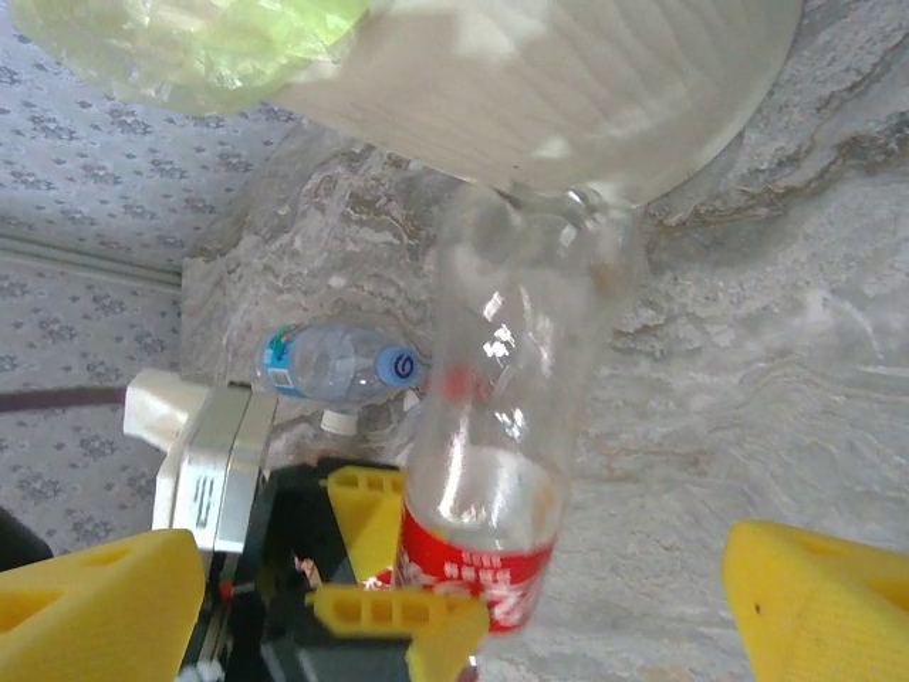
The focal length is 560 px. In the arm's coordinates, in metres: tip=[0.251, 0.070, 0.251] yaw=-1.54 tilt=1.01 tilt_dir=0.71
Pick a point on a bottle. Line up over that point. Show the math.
Bottle: pixel (345, 363)
Where the gripper would land: (824, 510)
Offset right in the picture ≈ -0.310 m
Offset up in the picture ≈ 0.118 m
Picture right, in the arm's axes = (cos(yaw), sin(yaw)) = (cos(-1.54), sin(-1.54)) = (0.031, -1.000)
Picture up, in the arm's axes = (-sin(yaw), cos(yaw)) = (1.000, 0.031)
Move = offset right × picture right + offset up × picture up = -0.310 × (0.031, -1.000) + 0.118 × (1.000, 0.031) = (0.108, 0.314) m
Target = tip + move = (0.251, 0.070) + (0.108, 0.314) = (0.359, 0.384) m
Length of the move = √(0.108² + 0.314²) = 0.332 m
Lined up already (within 0.02 m)? 0.332 ≥ 0.02, so no
